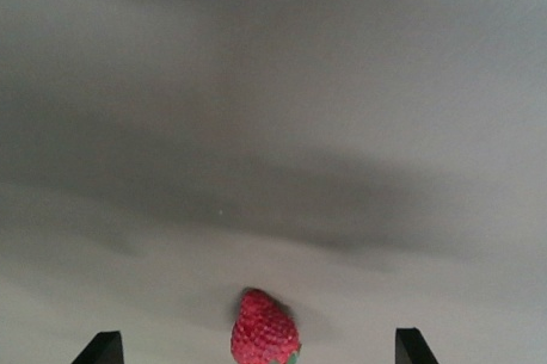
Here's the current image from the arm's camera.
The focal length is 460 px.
[request] What move in the plane normal to the approach direction makes the tool tip face the small strawberry head-on?
A) right 0.0 centimetres; up 2.2 centimetres
B) right 0.0 centimetres; down 2.2 centimetres
[reply] B
[request] What is the depth value of the small strawberry?
A) 9.2 centimetres
B) 20.1 centimetres
[reply] B
